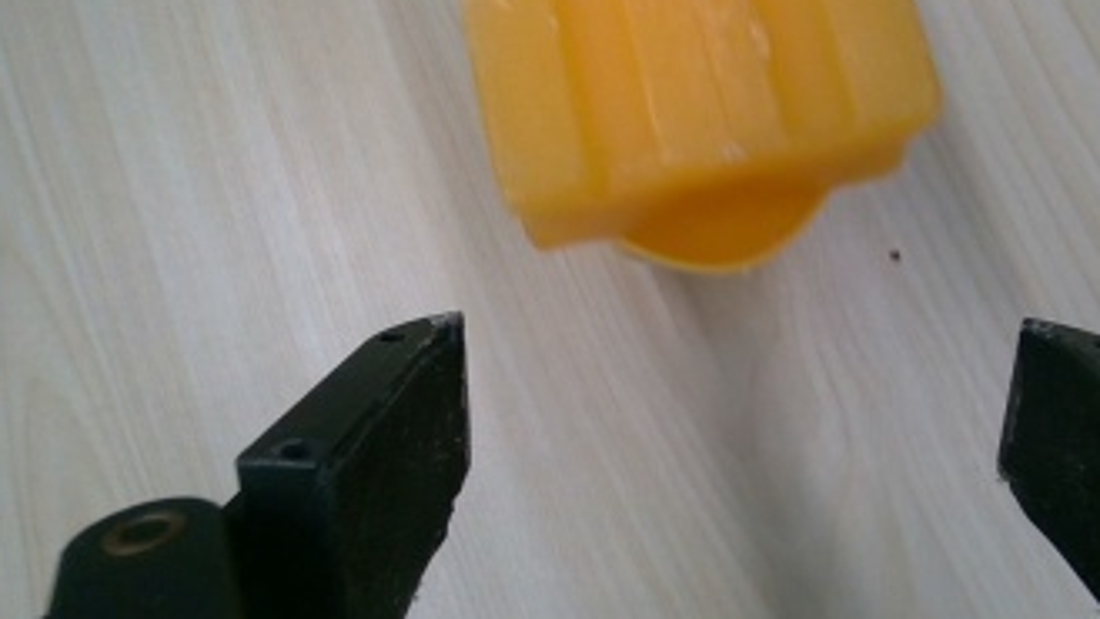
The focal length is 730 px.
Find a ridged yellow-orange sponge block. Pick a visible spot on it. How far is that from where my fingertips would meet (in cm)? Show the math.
Where the fingertips would meet: pixel (721, 343), depth ≈ 11.2 cm
Ridged yellow-orange sponge block: pixel (703, 58), depth ≈ 11.2 cm
Forward = object depth − fingertip depth = 11.2 − 11.2 = 0.0 cm
Right of the fingertips ≈ -0.3 cm
Down from the fingertips ≈ -4.4 cm
Straight-line distance = √(forward² + right² + down²) = √(0.0² + (-0.3)² + (-4.4)²) = 4.4 cm
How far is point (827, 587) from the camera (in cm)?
17.8
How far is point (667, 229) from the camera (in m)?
0.135
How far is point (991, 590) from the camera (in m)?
0.178
